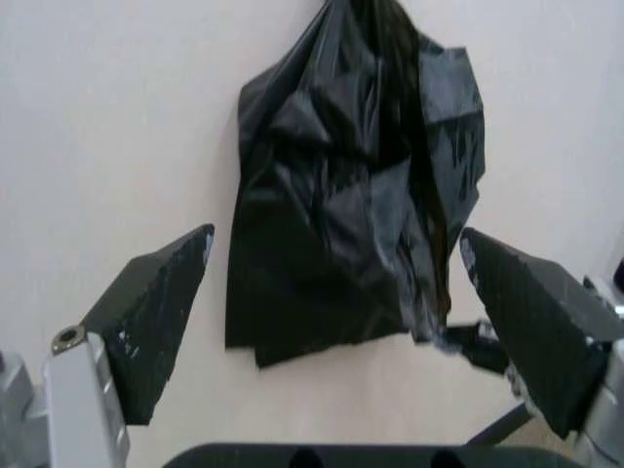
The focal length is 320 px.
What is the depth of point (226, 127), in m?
0.35
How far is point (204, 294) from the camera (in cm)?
39.0
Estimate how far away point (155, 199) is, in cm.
34.0
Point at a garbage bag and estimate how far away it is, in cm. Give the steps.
Pixel: (363, 161)
Endpoints: (241, 177), (477, 192)
Apparent span = sqrt((477 - 241)**2 + (192 - 177)**2) = 236 px
Actual span ~ 27.0 cm
Distance = focal length * actual span / apparent span = 320 * 27.0 / 236 = 36.6 cm
